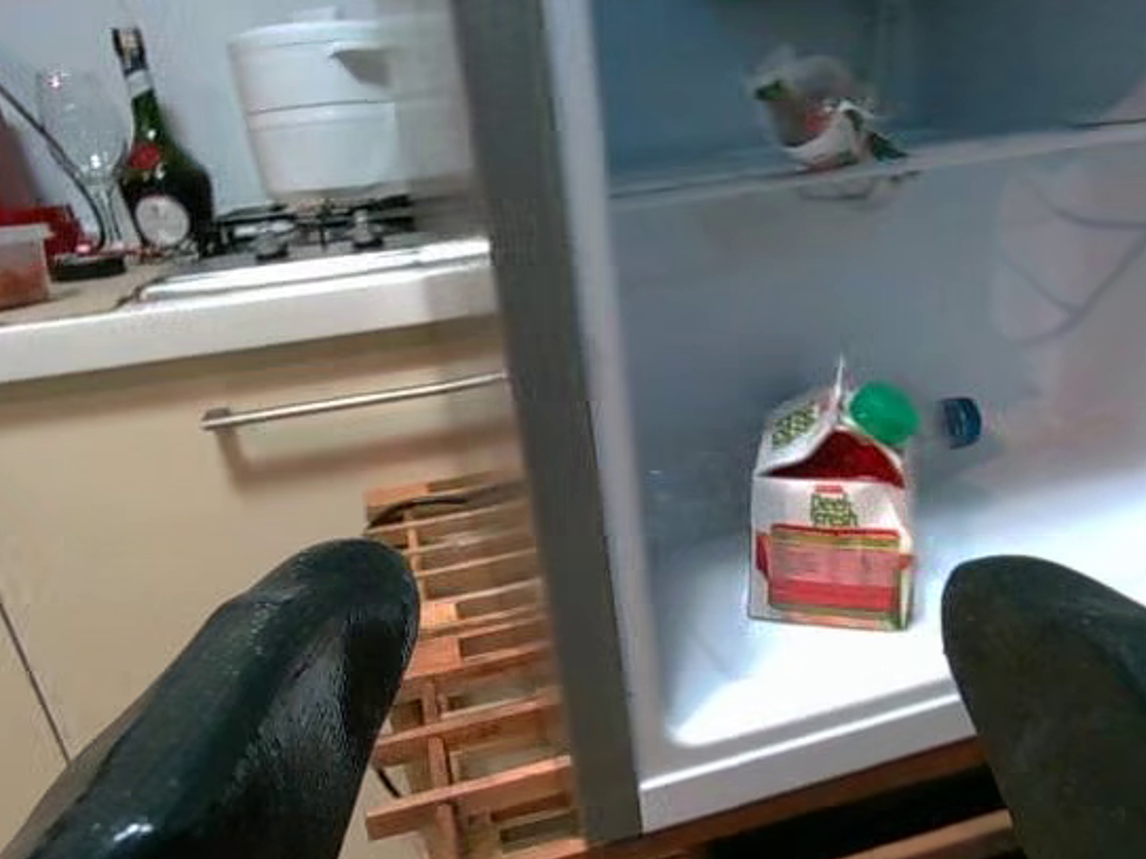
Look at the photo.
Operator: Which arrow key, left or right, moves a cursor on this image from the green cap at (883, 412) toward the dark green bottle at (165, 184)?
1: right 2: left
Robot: 2
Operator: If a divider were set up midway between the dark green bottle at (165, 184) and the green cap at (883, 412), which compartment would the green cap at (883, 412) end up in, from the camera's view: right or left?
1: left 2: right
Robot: 2
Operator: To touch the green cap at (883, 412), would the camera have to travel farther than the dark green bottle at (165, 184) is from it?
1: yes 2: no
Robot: 2
